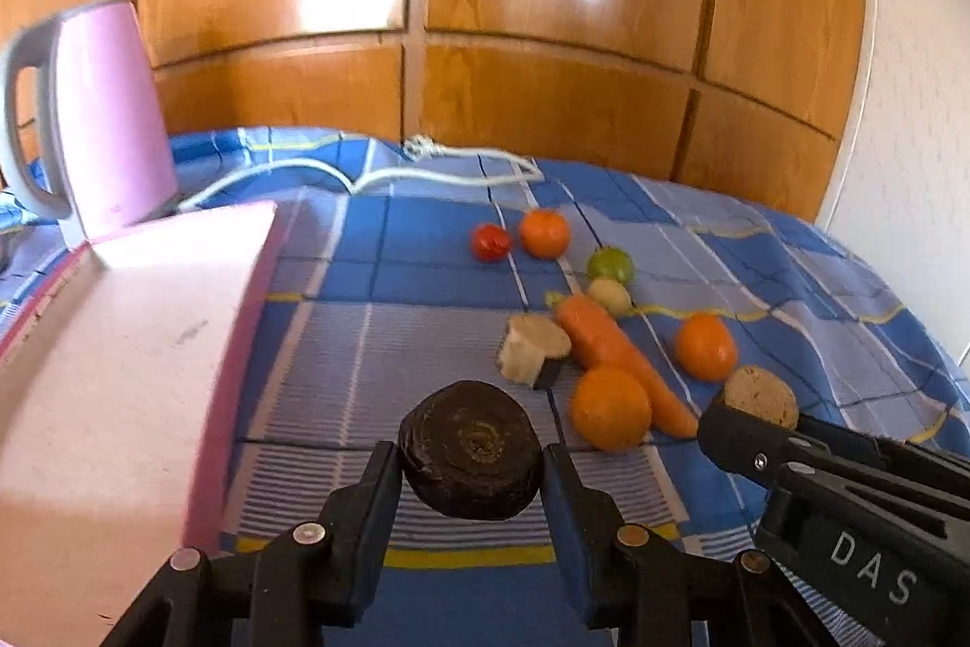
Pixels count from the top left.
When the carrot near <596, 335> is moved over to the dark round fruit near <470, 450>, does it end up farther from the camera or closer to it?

Closer.

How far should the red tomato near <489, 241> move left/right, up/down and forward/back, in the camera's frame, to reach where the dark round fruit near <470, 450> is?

Left: 0.6 inches; down: 3.9 inches; back: 7.0 inches.

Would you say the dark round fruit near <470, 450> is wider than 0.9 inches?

Yes.

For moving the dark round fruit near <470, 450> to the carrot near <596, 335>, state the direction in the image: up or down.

Up.

